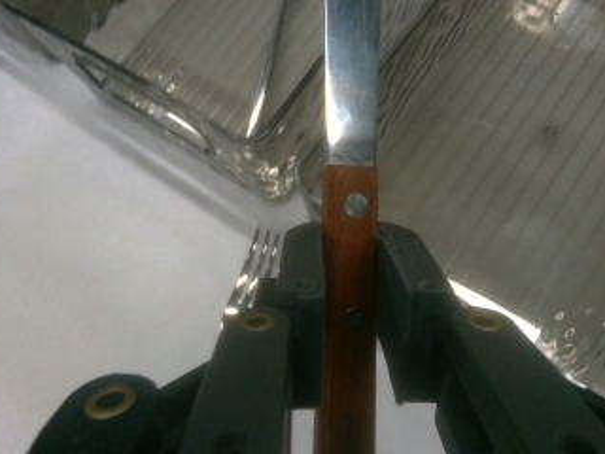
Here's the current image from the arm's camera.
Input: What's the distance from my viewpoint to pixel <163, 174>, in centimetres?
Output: 24.6
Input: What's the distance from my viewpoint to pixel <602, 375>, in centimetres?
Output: 18.4
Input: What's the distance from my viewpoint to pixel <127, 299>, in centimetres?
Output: 22.7
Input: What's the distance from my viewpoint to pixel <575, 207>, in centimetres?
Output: 21.5
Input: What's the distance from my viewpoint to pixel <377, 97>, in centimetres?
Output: 8.3
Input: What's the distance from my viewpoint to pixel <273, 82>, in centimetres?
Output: 25.6
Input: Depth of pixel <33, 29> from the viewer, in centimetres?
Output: 19.6
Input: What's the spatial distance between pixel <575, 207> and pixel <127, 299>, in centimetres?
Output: 24.7
